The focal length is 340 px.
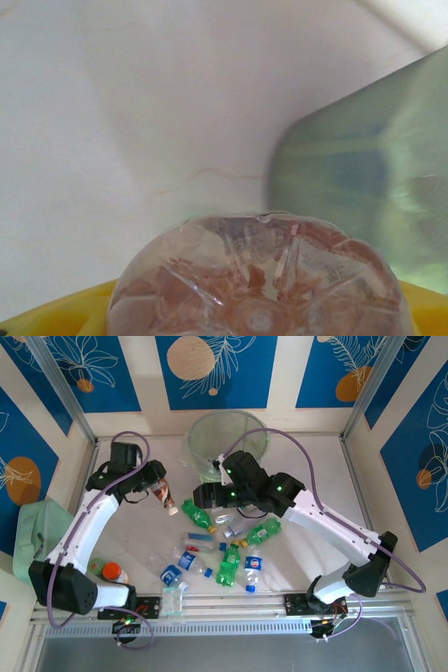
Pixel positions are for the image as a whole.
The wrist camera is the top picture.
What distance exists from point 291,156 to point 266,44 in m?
0.145

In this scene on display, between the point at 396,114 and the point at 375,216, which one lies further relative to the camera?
the point at 375,216

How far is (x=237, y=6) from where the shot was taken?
1.254ft

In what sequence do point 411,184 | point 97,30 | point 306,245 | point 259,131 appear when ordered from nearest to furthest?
point 306,245 → point 411,184 → point 97,30 → point 259,131

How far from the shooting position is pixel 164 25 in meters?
0.341

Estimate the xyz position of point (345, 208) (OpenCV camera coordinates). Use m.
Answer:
(0.092, 0.031, 0.254)

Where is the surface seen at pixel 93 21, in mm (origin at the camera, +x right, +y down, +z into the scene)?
(-117, -132, 312)

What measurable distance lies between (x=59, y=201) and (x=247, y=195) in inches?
6.81

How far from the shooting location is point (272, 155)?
1.230 ft

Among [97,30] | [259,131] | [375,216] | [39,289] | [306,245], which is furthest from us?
[259,131]

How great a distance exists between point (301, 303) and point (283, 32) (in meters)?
0.395

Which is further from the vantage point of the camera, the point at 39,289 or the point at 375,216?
the point at 39,289

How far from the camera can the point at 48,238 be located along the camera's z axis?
0.906 feet

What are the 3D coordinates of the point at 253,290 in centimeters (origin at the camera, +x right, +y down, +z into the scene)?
(0.6, 2.4, 6.6)

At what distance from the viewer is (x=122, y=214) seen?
0.991 feet

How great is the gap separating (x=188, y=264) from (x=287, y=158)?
28.1 cm

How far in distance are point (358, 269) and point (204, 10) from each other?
13.85 inches

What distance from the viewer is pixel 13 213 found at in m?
0.269

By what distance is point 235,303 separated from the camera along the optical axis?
2.54 inches

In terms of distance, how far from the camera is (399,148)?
0.158 meters

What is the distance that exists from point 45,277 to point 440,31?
623 mm

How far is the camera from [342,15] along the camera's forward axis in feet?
1.498

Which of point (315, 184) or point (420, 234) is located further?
point (315, 184)
